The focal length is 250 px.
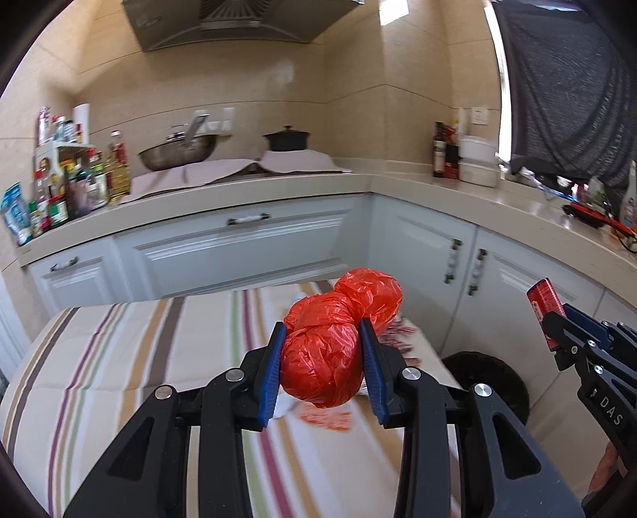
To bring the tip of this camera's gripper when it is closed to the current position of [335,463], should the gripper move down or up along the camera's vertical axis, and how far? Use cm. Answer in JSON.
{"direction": "down", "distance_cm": 14.5}

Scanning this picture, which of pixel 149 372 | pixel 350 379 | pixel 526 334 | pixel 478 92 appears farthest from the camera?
pixel 478 92

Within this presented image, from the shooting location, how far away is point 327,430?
20.7 cm

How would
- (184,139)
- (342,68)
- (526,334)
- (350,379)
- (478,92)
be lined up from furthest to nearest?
(342,68) → (478,92) → (184,139) → (526,334) → (350,379)

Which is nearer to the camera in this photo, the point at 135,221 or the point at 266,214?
the point at 135,221

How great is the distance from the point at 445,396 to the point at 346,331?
5.3cm

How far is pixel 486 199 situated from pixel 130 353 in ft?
2.34

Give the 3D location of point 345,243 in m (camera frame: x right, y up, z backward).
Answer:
(0.081, 0.084, -0.837)

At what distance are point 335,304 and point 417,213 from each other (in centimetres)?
60.8

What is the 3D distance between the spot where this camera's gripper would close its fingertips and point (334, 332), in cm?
2.7

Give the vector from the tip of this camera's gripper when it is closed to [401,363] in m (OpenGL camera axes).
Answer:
(0.031, -0.002, 0.045)

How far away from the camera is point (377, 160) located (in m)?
0.88

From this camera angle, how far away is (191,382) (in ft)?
0.82

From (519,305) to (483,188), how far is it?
1.625 feet

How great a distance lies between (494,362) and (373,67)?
1.10 meters

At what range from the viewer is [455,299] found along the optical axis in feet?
1.90

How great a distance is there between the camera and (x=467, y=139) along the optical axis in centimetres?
73.0

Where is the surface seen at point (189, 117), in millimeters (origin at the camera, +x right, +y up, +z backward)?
(-612, 695, -850)

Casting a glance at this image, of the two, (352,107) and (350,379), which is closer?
(350,379)

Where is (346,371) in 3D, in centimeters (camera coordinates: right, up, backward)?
(1.1, -4.5, -9.9)

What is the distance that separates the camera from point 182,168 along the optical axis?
0.65 metres

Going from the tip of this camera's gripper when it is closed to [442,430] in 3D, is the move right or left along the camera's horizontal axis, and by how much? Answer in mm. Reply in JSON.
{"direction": "right", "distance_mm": 33}

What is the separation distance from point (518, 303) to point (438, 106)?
93.5 centimetres

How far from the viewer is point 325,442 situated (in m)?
0.19

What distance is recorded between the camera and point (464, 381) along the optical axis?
503mm

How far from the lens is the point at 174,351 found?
29.4 cm

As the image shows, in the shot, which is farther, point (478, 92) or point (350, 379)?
point (478, 92)
